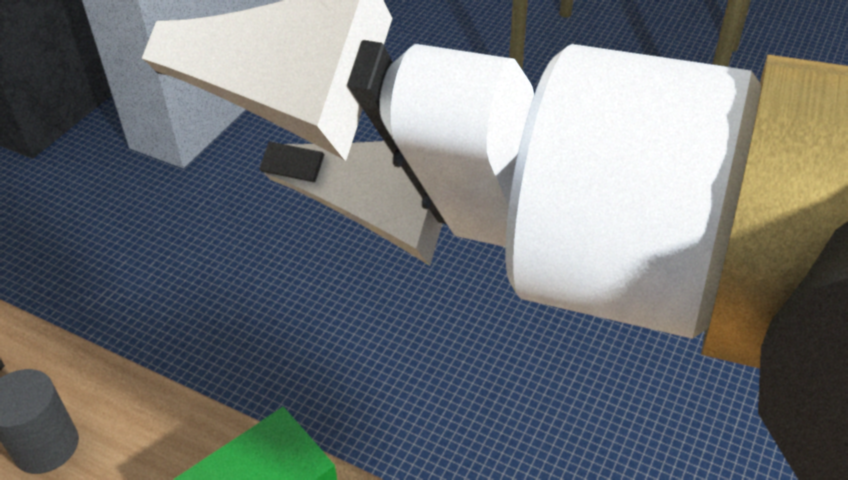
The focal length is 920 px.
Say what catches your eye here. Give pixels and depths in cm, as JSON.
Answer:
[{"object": "cylinder", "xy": [35, 422], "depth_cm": 53.4}]

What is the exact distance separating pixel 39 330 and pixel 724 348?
0.548m

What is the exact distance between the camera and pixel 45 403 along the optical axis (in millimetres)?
539

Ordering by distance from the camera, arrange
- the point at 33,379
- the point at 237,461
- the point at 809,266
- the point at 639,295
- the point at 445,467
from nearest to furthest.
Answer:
the point at 809,266 < the point at 639,295 < the point at 237,461 < the point at 33,379 < the point at 445,467

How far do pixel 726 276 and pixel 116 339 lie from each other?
140.8cm

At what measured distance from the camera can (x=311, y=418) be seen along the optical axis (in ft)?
4.506

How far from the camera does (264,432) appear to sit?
51.7 cm

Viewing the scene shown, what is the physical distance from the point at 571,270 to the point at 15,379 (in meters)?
0.439

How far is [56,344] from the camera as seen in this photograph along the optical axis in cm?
63.6

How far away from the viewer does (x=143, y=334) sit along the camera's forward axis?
1.490m

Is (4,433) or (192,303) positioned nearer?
(4,433)

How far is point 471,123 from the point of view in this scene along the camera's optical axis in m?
0.209

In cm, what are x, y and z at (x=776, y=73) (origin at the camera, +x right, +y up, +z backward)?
(8.1, 3.8, -21.2)

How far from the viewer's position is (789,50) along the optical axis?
6.636 ft

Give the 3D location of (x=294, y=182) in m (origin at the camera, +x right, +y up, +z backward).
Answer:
(-0.044, 0.019, -0.309)

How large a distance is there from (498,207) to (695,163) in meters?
0.060

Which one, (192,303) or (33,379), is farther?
(192,303)

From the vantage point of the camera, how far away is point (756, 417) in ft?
4.473
